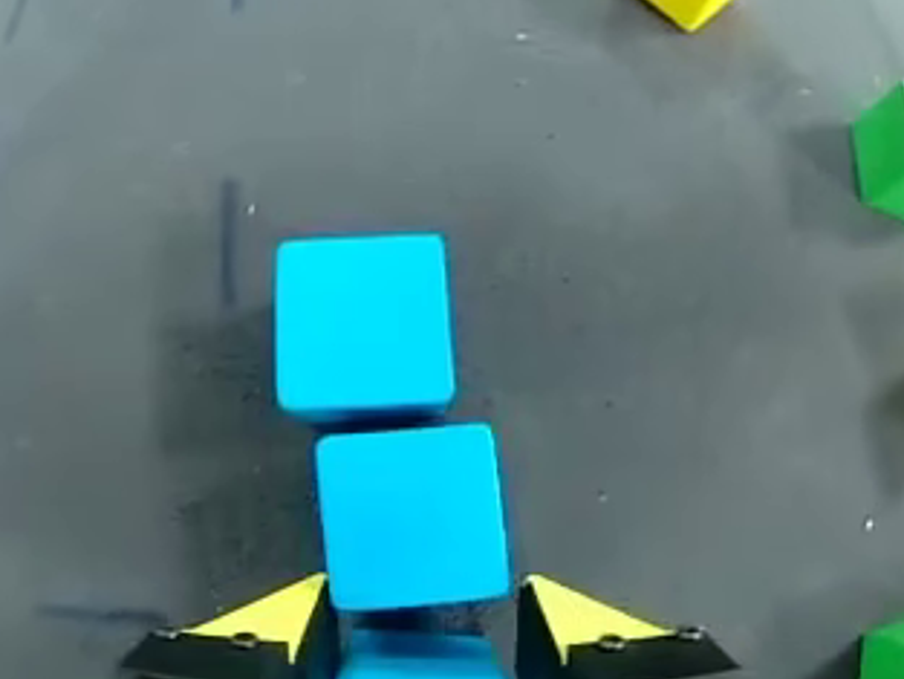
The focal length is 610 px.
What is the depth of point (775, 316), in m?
0.14
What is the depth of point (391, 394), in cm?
10.0
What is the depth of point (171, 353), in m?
0.13
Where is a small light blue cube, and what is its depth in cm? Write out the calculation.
Location: (414, 535)
Opposite edges: (402, 431), (422, 606)
Size in pixels = √((422 − 402)² + (606 − 431)²) = 176 px
Actual size ≈ 3.0 cm
Distance = focal length × actual size / size in pixels = 610 × 3.0 / 176 = 10.4 cm
